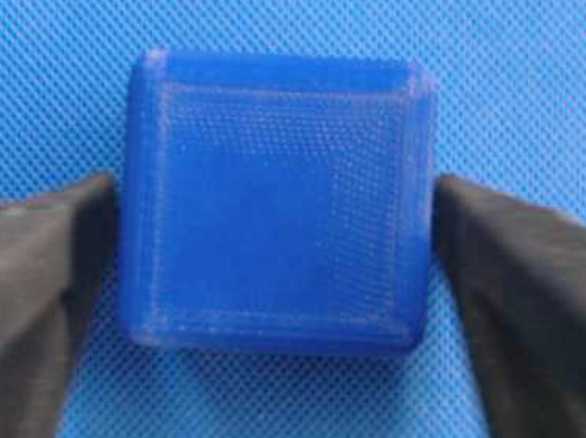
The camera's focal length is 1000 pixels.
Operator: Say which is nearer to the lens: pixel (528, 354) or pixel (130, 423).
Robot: pixel (528, 354)
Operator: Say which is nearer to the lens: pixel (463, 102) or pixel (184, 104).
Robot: pixel (184, 104)
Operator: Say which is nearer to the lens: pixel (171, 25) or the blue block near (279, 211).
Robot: blue block near (279, 211)
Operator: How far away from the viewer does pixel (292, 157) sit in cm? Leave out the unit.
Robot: 13.7
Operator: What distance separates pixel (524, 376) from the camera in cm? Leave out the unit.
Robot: 13.4
